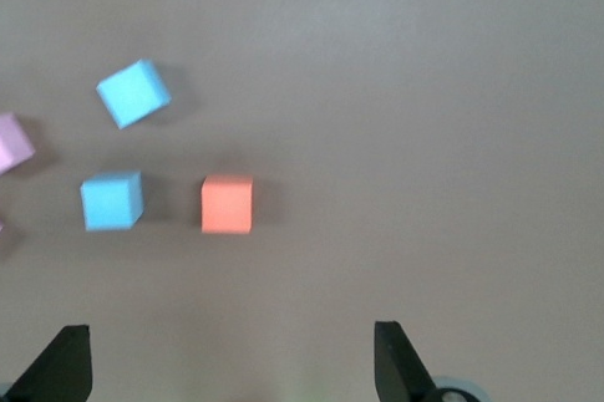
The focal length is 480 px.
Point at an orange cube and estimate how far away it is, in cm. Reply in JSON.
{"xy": [227, 194], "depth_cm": 61.0}
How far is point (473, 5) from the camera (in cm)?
62.5
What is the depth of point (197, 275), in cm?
69.2
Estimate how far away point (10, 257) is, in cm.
68.7
